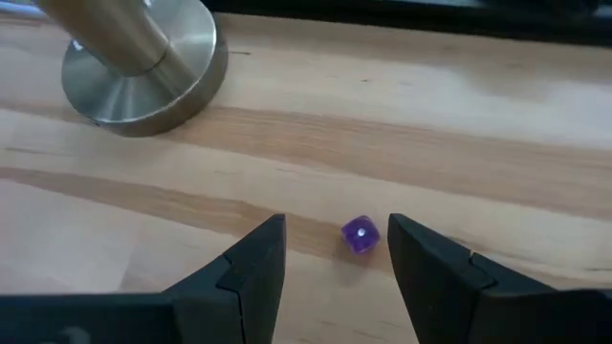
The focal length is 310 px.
<question>What's the camera's distance to the surface at (212, 178) (metres)? Roughly is fine. Format: JSON</question>
<answer>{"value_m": 0.17}</answer>
<question>Judge whether the surface at (404, 118) lies more than 0.26 meters away from the camera. Format: JSON</question>
<answer>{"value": false}</answer>
<question>Along the viewing direction, how far away is the surface at (330, 27) (metres)? Roughly is fine. Format: JSON</question>
<answer>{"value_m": 0.19}</answer>
<question>Estimate the camera's range to the surface at (226, 63). (in metres) Roughly is fine. Format: JSON</question>
<answer>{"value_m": 0.19}</answer>
<question>Work out how far the surface at (352, 191) is from the camera's viewpoint. (in metres) Roughly is fine. Format: JSON</question>
<answer>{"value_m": 0.16}</answer>
<question>I want to know how far the surface at (78, 91) is from the camera. (in metres) Roughly is fine. Format: JSON</question>
<answer>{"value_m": 0.18}</answer>
<question>Could you estimate how far the surface at (225, 284) is from the camera (metres)? Roughly is fine. Format: JSON</question>
<answer>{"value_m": 0.06}</answer>
